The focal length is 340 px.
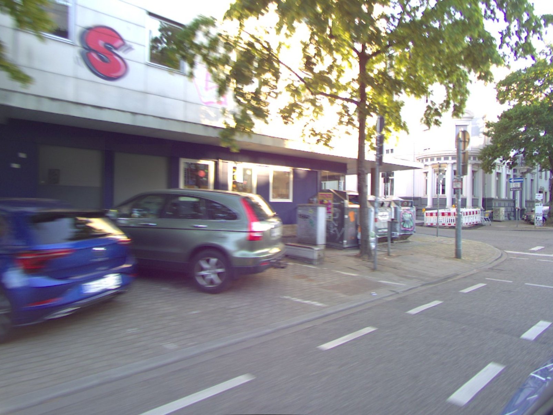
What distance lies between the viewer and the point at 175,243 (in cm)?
573

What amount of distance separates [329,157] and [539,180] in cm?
3623

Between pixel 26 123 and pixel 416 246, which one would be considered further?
pixel 416 246

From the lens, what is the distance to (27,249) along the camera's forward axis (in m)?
3.51

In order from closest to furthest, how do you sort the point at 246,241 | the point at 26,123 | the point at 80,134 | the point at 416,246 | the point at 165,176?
the point at 246,241 < the point at 26,123 < the point at 80,134 < the point at 165,176 < the point at 416,246

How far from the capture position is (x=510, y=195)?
33011 millimetres

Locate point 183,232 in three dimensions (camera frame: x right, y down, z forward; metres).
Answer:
(-1.56, 0.41, 5.70)

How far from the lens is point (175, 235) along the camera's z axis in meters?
5.76

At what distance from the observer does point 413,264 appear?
8586mm

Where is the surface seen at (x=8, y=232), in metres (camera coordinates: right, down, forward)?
(-2.86, 0.25, 3.57)

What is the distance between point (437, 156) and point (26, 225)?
1162 inches

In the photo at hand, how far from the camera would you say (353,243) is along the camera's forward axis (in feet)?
35.2

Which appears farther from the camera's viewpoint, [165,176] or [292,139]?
[292,139]

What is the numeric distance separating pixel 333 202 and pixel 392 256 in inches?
94.0

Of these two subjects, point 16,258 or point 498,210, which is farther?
point 498,210

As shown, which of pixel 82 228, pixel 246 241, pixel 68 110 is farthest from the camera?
pixel 68 110

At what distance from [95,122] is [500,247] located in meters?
13.7

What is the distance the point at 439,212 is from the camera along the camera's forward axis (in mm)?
24120

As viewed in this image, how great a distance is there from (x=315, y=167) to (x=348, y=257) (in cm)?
637

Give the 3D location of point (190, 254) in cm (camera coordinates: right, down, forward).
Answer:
(-143, 75, 565)

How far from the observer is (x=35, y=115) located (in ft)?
25.4

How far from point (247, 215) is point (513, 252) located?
401 inches

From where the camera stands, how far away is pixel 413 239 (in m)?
13.1
